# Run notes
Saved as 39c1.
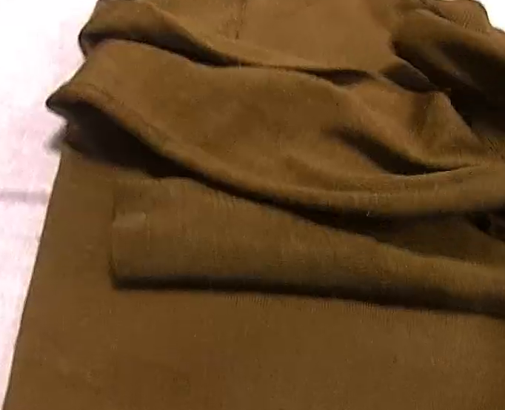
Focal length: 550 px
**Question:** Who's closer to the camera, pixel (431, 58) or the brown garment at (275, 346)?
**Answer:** the brown garment at (275, 346)

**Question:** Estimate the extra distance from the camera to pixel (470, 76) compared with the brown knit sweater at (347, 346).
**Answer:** 5.3 cm

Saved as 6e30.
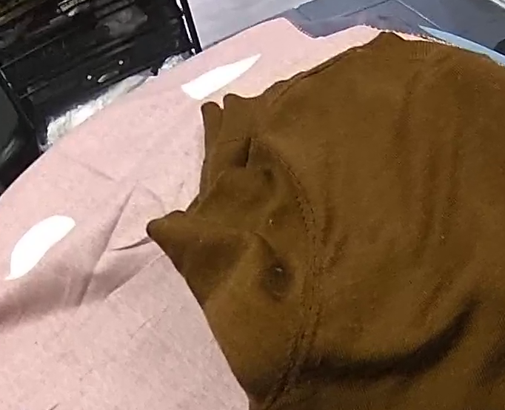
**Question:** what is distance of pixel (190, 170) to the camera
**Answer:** 34.5 cm

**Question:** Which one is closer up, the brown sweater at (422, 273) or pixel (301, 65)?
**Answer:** the brown sweater at (422, 273)

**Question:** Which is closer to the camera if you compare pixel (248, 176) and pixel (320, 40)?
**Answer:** pixel (248, 176)

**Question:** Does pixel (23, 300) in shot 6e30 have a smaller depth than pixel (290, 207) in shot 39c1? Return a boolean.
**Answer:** false

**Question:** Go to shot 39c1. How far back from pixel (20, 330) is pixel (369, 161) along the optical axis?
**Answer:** 5.5 cm

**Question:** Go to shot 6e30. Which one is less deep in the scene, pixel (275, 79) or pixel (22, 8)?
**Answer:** pixel (275, 79)

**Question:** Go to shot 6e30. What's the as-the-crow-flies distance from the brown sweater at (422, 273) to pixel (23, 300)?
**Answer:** 26.8 cm

